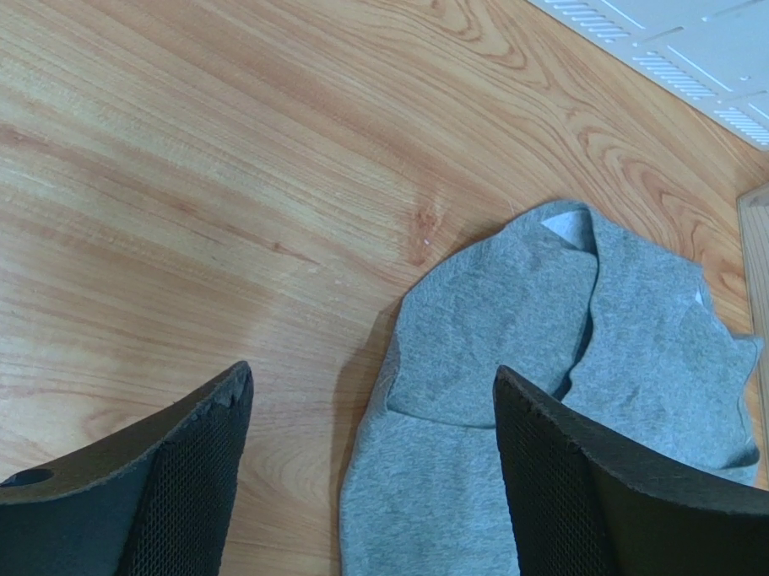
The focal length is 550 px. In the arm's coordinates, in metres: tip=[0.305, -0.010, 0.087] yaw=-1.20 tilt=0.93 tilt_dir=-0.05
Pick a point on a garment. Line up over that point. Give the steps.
Garment: pixel (665, 349)
Going straight down, the gripper lands at: (276, 345)
Gap right in the image ≈ 0.253 m
Gap up in the image ≈ -0.016 m
Image right, in the arm's axes = (cos(yaw), sin(yaw)) = (cos(-1.20), sin(-1.20)) = (0.362, -0.932)
Image up, in the arm's axes = (-sin(yaw), cos(yaw)) = (0.932, 0.362)
Move = gap right * image right + gap up * image up = 0.253 * (0.362, -0.932) + (-0.016) * (0.932, 0.362) = (0.077, -0.242) m
Target = tip + move = (0.305, -0.010) + (0.077, -0.242) = (0.382, -0.252) m
Distance to move = sqrt(0.077^2 + (-0.242)^2) = 0.254 m
Already lined up (within 0.02 m)? 0.254 >= 0.02, so no
